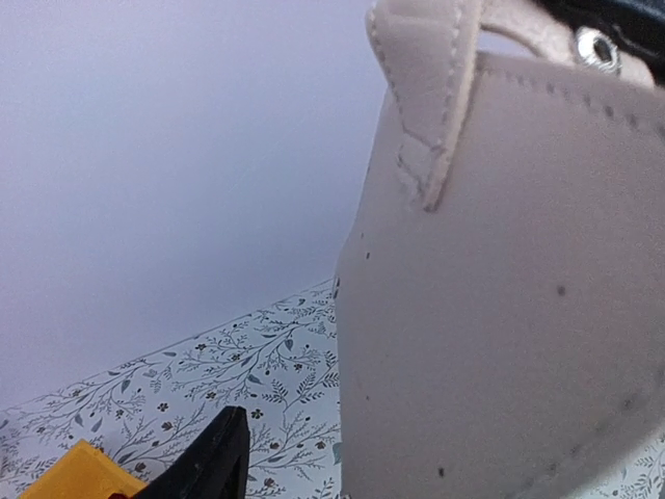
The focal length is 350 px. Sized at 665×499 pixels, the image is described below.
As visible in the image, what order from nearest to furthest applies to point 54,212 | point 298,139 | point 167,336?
point 54,212, point 167,336, point 298,139

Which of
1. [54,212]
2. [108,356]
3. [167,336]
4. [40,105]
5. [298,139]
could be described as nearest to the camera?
[40,105]

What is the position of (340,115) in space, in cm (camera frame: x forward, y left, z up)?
(67.7, -2.2, 25.7)

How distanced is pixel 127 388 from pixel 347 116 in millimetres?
641

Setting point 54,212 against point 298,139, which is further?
point 298,139

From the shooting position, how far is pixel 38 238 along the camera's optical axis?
39.0 cm

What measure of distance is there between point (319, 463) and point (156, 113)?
0.52m

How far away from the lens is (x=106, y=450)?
1.141ft

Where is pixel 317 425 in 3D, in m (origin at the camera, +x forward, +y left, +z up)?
(0.404, 0.015, -0.226)

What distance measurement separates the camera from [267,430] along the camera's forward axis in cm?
39.8

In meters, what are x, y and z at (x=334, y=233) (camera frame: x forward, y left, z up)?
(0.747, -0.010, 0.024)

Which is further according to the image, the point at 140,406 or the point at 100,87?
the point at 140,406

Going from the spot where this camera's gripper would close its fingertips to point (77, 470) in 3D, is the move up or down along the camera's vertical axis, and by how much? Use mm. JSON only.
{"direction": "down", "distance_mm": 189}

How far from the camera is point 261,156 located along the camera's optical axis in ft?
1.95

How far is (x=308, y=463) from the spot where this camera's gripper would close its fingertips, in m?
0.33

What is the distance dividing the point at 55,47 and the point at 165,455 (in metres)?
0.56

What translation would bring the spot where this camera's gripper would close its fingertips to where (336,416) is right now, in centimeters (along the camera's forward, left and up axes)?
(32.3, -0.9, -16.7)

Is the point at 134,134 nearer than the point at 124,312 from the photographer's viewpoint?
Yes

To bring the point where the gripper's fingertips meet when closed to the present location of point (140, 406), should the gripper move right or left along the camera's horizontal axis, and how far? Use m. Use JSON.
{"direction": "left", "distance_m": 0.274}

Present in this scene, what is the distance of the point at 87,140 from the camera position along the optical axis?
40.7cm

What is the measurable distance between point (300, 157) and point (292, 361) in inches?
14.26

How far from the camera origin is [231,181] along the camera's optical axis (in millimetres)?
571

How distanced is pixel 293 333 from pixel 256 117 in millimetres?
374

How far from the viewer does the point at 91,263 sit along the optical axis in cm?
45.3

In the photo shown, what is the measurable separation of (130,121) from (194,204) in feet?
0.56

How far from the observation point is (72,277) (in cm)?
43.5

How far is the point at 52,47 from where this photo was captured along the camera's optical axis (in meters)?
0.33
